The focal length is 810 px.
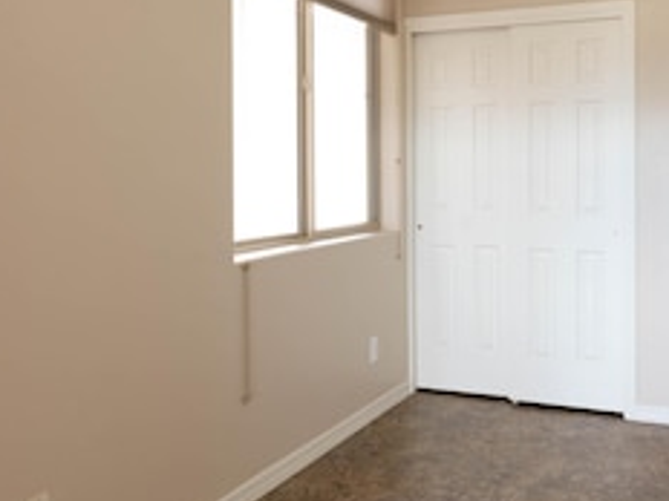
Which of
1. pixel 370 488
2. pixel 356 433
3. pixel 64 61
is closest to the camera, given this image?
pixel 64 61

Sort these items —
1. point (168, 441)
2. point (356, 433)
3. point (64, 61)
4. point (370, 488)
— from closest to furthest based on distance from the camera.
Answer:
point (64, 61), point (168, 441), point (370, 488), point (356, 433)

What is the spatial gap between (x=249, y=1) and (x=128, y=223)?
117 centimetres

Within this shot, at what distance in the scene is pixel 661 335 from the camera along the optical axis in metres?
3.84

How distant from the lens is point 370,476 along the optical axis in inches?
133

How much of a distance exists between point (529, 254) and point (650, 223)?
2.12ft

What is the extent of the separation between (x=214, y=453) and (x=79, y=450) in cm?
64

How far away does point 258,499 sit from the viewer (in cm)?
317

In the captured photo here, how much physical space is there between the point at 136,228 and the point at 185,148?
35cm

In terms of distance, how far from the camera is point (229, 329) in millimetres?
3009

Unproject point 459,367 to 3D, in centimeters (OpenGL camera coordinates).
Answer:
(70, -63, -440)

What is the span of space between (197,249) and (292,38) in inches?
46.5

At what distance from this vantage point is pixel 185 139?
2.77 meters

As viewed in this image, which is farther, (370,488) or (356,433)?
(356,433)

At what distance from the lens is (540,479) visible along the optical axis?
326cm

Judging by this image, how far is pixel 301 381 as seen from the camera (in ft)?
11.4

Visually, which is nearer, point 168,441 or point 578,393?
point 168,441

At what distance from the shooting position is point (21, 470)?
88.1 inches

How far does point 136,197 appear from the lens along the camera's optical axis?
2.58 m

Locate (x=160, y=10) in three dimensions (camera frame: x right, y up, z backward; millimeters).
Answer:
(-542, 771, -2629)

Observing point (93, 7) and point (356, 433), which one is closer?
point (93, 7)

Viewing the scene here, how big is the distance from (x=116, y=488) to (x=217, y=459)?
493mm

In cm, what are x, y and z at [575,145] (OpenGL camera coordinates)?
(123, 54, -398)
